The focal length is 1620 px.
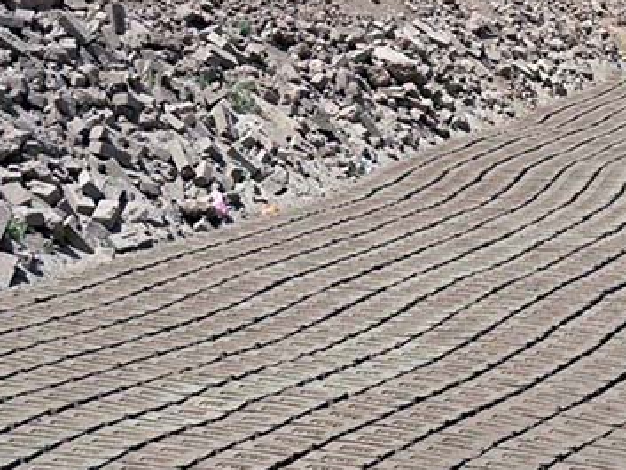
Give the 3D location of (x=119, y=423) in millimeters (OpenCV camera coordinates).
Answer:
(-705, 689, 5975)

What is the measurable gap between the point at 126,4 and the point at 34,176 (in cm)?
299

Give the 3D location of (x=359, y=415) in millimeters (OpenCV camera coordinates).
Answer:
(173, 681, 6083)

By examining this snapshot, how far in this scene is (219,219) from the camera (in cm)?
967

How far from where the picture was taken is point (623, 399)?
6.27 metres

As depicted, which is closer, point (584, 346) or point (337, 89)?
point (584, 346)

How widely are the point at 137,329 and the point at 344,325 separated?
3.04 feet

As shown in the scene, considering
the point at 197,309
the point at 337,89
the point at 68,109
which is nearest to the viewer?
the point at 197,309

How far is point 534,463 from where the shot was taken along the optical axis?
18.1 ft

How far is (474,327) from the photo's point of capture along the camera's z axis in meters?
7.35

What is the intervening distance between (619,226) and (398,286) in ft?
6.27

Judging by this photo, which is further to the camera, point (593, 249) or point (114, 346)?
point (593, 249)

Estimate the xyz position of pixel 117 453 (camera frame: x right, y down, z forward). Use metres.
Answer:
(-0.67, 0.75, 5.62)

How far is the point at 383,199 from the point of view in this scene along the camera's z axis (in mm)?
10156

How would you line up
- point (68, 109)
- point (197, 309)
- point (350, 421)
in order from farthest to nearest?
1. point (68, 109)
2. point (197, 309)
3. point (350, 421)

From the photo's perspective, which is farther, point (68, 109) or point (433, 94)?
point (433, 94)

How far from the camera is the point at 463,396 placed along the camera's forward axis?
6.33m

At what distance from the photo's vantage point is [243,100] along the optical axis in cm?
1114

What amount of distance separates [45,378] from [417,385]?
1.48 meters

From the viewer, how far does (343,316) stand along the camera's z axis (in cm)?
751

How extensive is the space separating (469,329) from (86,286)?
6.56 ft

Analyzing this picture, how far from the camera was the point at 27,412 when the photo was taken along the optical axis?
6.06 meters

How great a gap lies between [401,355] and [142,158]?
11.4ft
